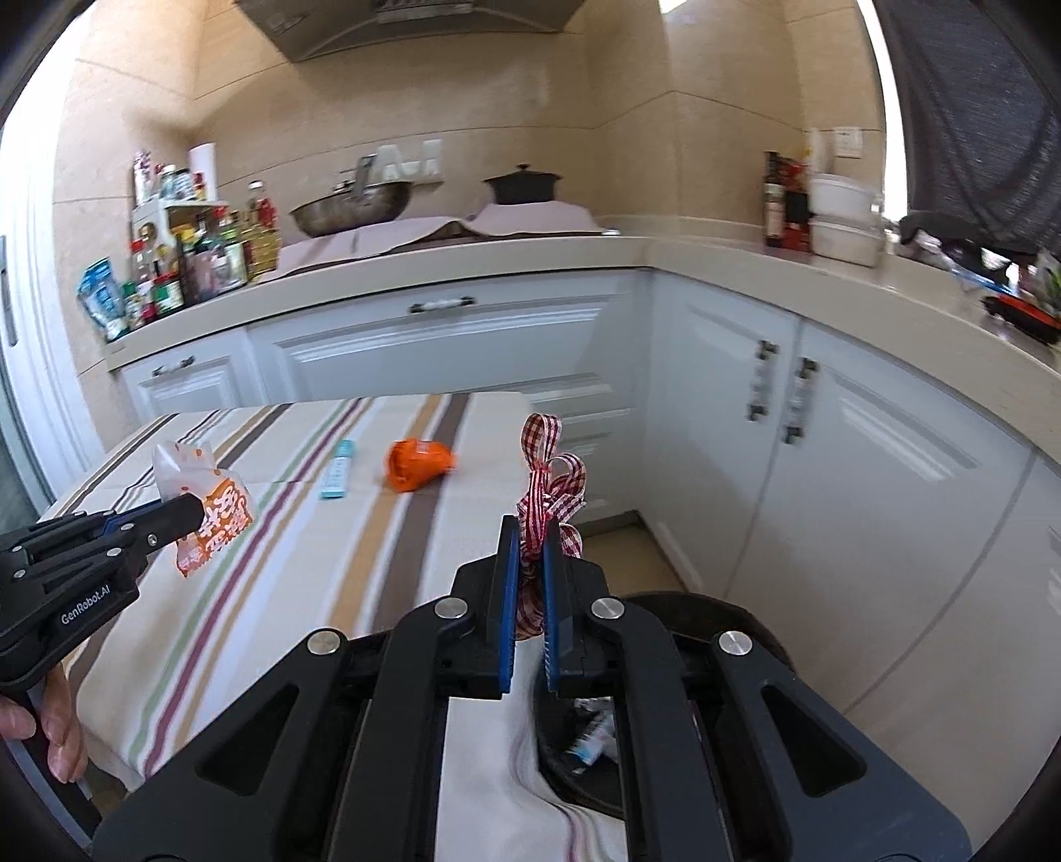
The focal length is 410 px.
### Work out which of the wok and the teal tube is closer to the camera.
teal tube

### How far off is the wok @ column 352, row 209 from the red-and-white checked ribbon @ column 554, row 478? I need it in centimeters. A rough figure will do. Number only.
87

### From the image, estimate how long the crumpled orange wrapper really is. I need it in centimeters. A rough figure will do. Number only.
6

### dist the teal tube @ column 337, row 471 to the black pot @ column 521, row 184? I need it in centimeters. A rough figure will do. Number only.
82

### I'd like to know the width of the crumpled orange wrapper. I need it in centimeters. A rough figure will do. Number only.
4

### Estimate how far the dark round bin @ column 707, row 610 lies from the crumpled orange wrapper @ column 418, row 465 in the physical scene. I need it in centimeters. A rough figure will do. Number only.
36

